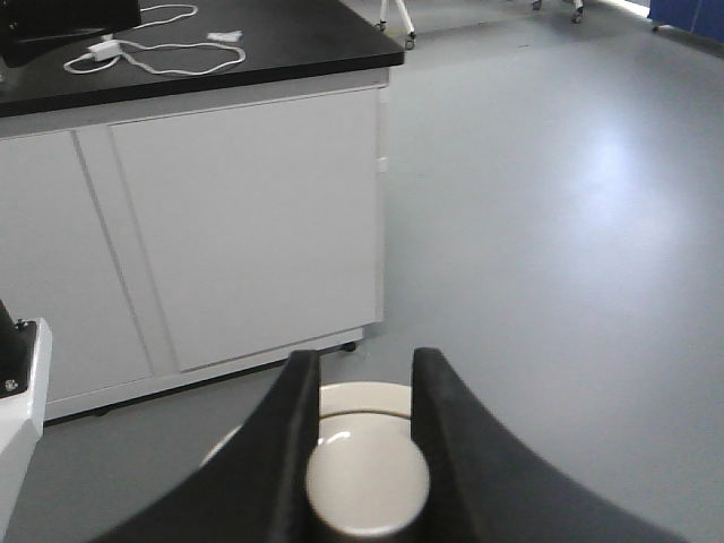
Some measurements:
Input: By what amount is the spot at pixel (x=303, y=28) deeper than the spot at pixel (x=85, y=26)?
A: 0.6 m
B: 0.9 m
C: 1.4 m
Output: B
Input: For the spot at pixel (x=413, y=143) and the spot at pixel (x=405, y=263), whose distance to the camera is larger?
A: the spot at pixel (x=405, y=263)
B: the spot at pixel (x=413, y=143)
Output: B
Input: What's the difference between how far the spot at pixel (x=496, y=208) is and how far the spot at pixel (x=188, y=217) is from the camera?
A: 3.4 m
B: 1.0 m
C: 6.5 m
D: 1.8 m
Output: B
